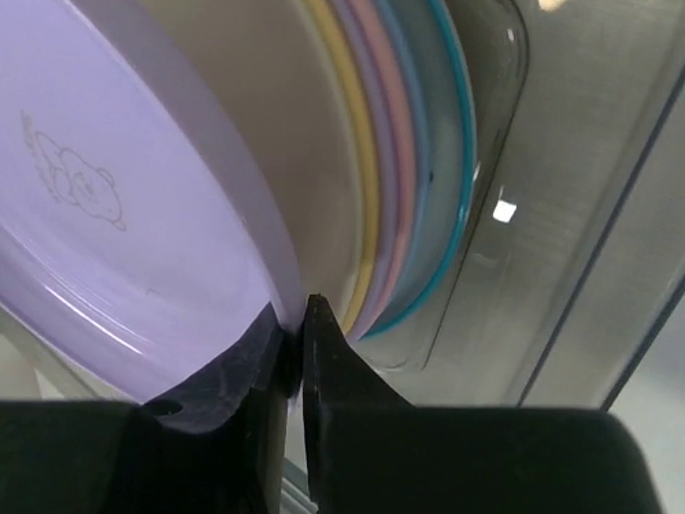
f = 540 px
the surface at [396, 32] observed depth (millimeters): 145
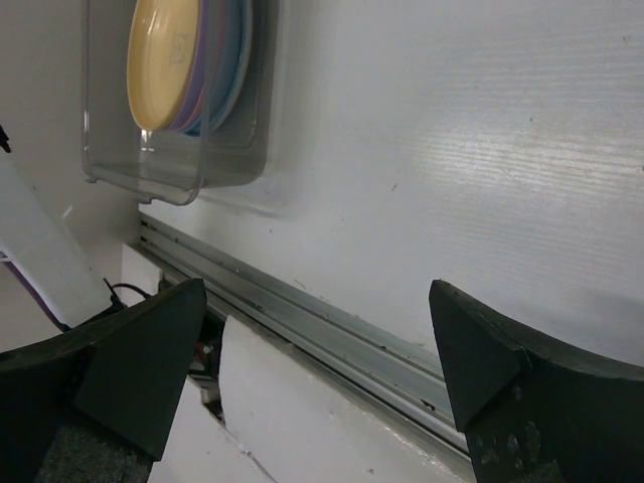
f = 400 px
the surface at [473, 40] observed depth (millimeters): 240
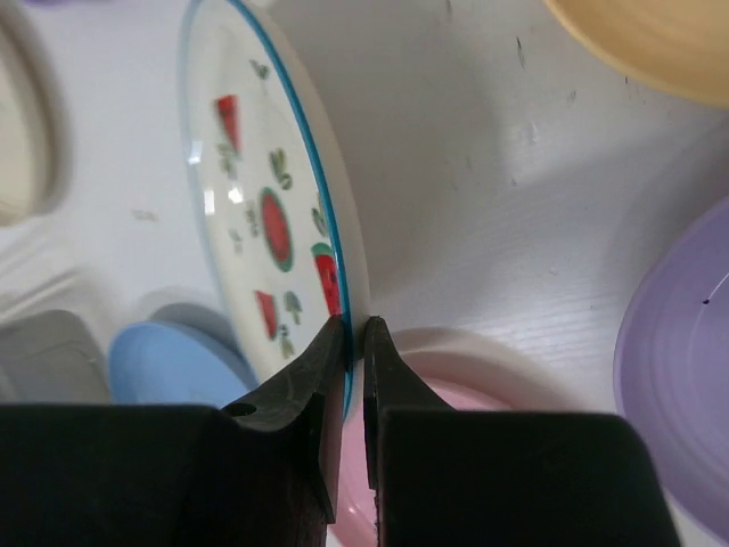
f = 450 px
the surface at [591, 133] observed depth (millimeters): 183
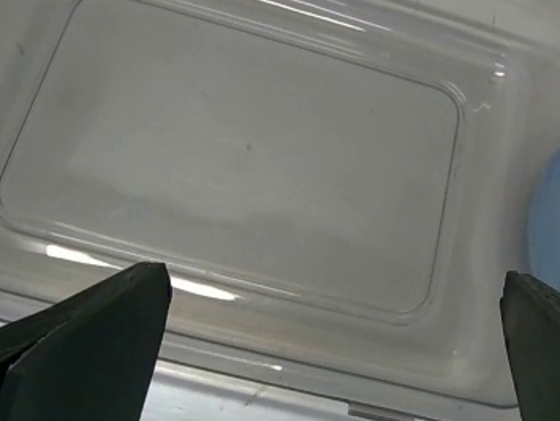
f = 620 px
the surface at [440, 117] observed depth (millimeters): 450
